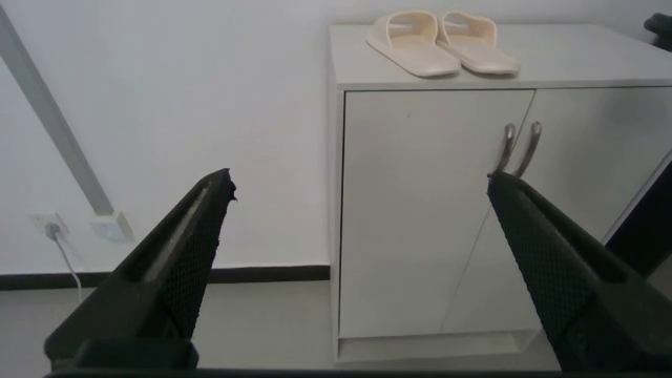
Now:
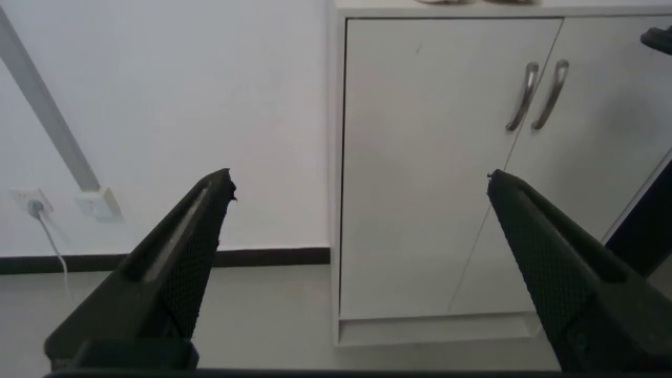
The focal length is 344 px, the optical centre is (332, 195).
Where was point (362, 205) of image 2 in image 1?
[359, 241]
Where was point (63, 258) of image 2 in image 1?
[77, 275]
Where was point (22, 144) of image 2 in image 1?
[43, 173]
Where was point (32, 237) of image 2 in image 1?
[47, 257]
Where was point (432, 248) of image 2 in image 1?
[423, 276]
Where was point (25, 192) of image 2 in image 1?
[43, 216]
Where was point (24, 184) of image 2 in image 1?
[43, 208]
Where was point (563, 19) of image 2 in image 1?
[535, 90]
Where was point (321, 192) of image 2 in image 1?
[321, 216]
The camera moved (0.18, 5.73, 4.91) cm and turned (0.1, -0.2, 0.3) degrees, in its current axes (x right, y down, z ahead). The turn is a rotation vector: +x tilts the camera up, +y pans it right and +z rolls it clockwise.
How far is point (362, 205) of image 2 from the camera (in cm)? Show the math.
Same point in image 1: (359, 241)
Lens distortion: small
Without the rotation = (359, 241) rotated by (-0.1, 0.2, -0.3) degrees = (360, 241)
Shift in y = 241 - 205 = 36 px
Pixels from centre = 241 - 195 = 46 px
Depth = (focal length * move down - pixels from centre * move ahead) / shift = (344 * 5.73 - 46 * 4.91) / 36 = (1971.12 - 225.86) / 36 = 1745.26 / 36 = 48.5 cm
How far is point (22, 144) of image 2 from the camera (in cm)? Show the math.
Same point in image 1: (43, 173)
Lens distortion: small
Without the rotation = (43, 173) rotated by (-0.1, 0.2, -0.3) degrees = (45, 175)
Shift in y = 175 - 144 = 31 px
Pixels from centre = 175 - 195 = -20 px
Depth = (focal length * move down - pixels from centre * move ahead) / shift = (344 * 5.73 - (-20) * 4.91) / 31 = (1971.12 - (-98.2)) / 31 = 2069.32 / 31 = 66.8 cm
